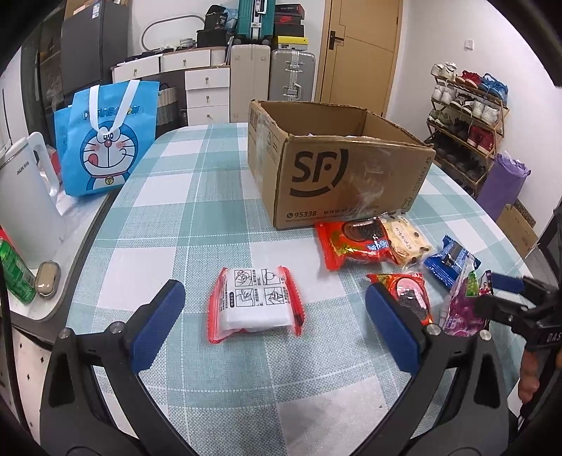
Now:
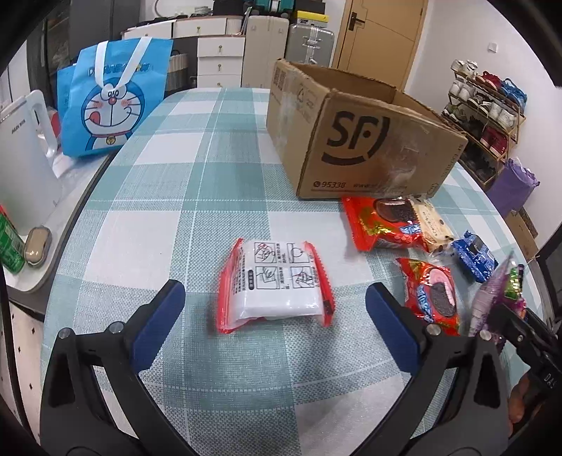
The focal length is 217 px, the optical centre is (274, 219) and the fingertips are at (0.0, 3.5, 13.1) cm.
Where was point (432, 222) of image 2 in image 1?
[406, 236]
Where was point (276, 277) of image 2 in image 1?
[252, 297]
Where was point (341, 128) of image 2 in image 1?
[302, 166]
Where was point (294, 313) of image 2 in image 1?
[269, 325]
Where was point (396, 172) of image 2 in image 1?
[364, 194]
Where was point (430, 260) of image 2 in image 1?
[404, 271]
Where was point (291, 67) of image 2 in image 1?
[261, 109]
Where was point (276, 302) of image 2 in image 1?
[253, 317]
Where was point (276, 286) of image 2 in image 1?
[252, 304]
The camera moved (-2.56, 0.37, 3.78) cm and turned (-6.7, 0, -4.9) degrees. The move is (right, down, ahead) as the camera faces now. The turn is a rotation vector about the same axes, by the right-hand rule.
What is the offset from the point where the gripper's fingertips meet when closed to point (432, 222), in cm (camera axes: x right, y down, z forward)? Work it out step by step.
Match in image 1: (406, 236)
Lens distortion: too large to triangulate
Estimated depth ≈ 23.7 cm
Right of the camera ≈ 21.5 cm
Down from the camera ≈ 0.5 cm
Offset = (right, down, depth) - fingertips = (21.5, 0.5, 23.7) - (0.0, 3.5, 13.1) = (21.5, -3.0, 10.6) cm
Between the fingers? no
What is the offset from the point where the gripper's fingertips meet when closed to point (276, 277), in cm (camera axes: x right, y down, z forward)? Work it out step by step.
Match in image 1: (252, 297)
Lens distortion: small
Corrected for the turn = (252, 297) rotated by (6.7, 0, 4.9) degrees = (247, 267)
Shift in x = 247 - 276 = -29 px
Pixels from centre = 247 - 274 = -27 px
Depth = (focal length × move right - pixels from centre × move ahead) / shift = (217 × (-2.56) - (-27) × 3.78) / (-29) = (-555.52 - (-102.06)) / (-29) = -453.46 / (-29) = 15.6 cm
Right of the camera = (x - centre x) × depth / focal length = (276 - 274) × 15.6 / 217 = 0.1 cm
Down from the camera = (y - centre y) × depth / focal length = (277 - 219) × 15.6 / 217 = 4.2 cm
Offset = (right, down, depth) - fingertips = (0.1, 4.2, 15.6) - (0.0, 3.5, 13.1) = (0.1, 0.7, 2.5) cm
Between the fingers? no
